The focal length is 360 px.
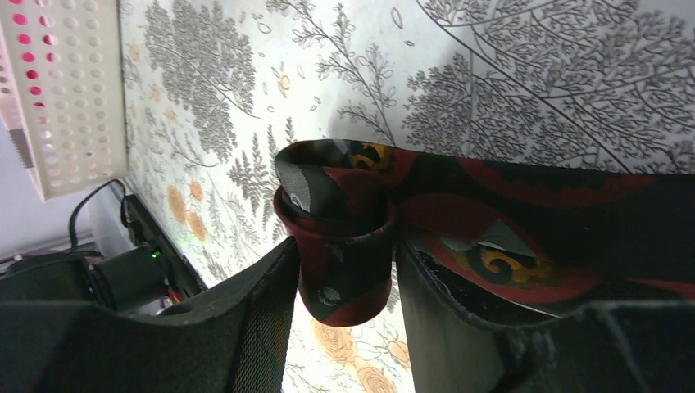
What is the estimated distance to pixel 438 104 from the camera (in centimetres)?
13.8

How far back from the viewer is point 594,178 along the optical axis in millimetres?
100

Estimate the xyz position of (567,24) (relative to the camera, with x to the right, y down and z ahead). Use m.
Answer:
(0.064, -0.053, 0.104)

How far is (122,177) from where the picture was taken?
41.7cm

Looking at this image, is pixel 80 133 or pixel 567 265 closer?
pixel 567 265

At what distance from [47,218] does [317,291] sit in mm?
681

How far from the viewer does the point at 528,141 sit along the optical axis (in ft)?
0.40

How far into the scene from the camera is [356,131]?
170mm

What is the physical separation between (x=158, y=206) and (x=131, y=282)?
0.08 metres

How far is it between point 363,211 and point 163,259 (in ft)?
1.08

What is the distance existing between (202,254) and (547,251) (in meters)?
0.30

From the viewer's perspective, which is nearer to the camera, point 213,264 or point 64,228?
point 213,264

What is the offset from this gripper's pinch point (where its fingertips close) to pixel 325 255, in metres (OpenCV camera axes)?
(-0.008, 0.002, -0.022)

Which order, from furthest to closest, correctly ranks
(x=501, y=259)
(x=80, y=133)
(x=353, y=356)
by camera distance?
(x=80, y=133) → (x=353, y=356) → (x=501, y=259)

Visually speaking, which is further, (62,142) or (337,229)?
(62,142)

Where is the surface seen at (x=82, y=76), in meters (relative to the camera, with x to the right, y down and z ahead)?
(-0.248, -0.115, 0.323)

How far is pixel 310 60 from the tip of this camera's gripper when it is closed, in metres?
0.10

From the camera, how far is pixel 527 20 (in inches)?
4.35

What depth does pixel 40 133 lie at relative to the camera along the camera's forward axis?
326 mm

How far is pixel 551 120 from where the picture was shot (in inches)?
4.48

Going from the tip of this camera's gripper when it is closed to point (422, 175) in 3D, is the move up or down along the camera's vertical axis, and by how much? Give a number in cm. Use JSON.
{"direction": "up", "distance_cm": 2.8}

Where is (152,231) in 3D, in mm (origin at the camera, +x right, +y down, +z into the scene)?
(-224, 34, 396)

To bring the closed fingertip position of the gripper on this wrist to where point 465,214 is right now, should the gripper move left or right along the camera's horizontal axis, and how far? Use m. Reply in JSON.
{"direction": "right", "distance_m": 0.043}

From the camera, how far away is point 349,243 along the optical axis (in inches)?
4.88

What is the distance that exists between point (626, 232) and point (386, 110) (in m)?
0.10

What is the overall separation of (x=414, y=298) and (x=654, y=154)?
0.262 feet

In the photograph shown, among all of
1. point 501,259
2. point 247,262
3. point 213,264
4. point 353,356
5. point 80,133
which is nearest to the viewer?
point 501,259
